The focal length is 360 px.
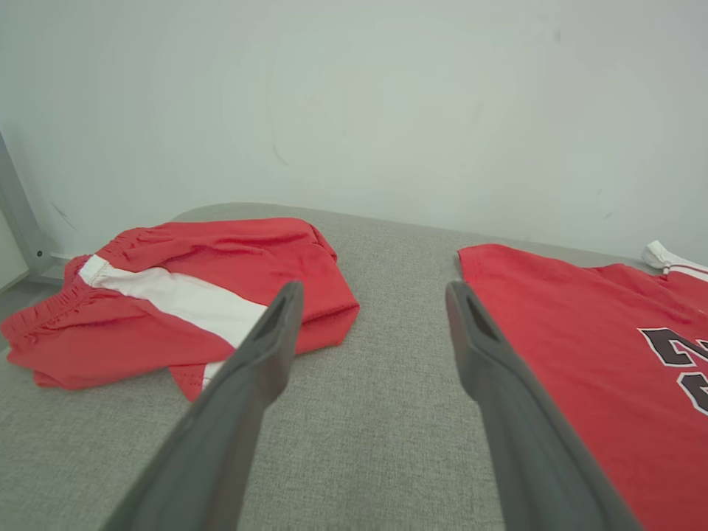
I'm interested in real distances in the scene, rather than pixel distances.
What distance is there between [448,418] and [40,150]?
2.597ft

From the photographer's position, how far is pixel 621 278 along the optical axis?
349 millimetres

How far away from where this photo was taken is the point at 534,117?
51.6cm

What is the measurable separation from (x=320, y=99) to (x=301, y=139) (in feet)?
0.224

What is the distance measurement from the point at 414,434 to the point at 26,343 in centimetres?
26.1

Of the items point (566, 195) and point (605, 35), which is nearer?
point (605, 35)

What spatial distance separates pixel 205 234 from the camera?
0.956 ft

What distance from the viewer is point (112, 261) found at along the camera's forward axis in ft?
0.910

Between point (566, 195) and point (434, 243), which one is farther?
point (566, 195)

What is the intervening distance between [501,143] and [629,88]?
7.37 inches

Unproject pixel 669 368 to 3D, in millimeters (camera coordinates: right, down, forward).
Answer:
(236, 78, 256)

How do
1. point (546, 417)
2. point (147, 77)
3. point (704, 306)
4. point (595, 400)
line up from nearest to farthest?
point (546, 417)
point (595, 400)
point (704, 306)
point (147, 77)

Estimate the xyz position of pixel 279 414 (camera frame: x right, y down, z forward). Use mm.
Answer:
(-44, 88, 217)

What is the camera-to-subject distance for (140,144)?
0.610 meters

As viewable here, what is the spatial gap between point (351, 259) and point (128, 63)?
0.491 meters

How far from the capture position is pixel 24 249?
27.32 inches

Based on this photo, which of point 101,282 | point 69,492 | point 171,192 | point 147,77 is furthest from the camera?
point 171,192

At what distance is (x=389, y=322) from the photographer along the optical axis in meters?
0.279

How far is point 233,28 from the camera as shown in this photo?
1.650 feet

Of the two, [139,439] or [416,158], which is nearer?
[139,439]

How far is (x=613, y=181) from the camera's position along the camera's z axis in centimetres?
55.1

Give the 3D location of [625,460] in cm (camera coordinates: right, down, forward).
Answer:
(15.6, 11.3, 19.9)

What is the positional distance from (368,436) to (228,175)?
1.757 ft
